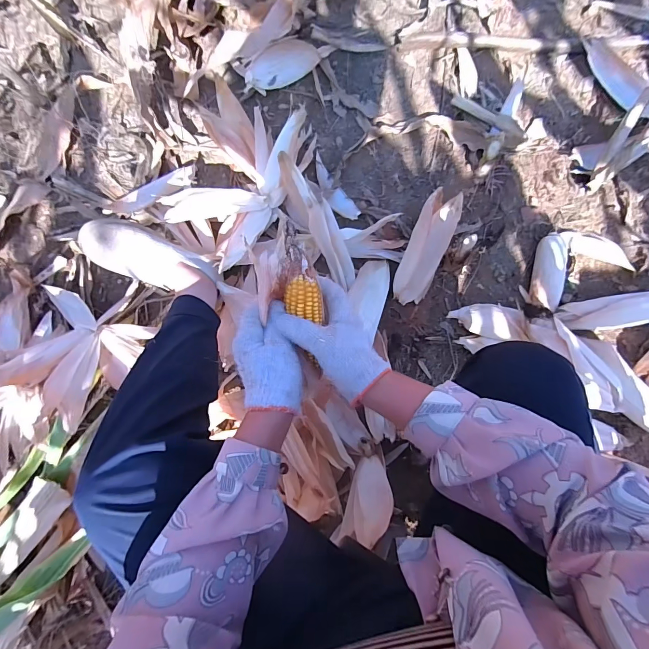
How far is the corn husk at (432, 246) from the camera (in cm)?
70.5
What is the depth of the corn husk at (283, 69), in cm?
79.0
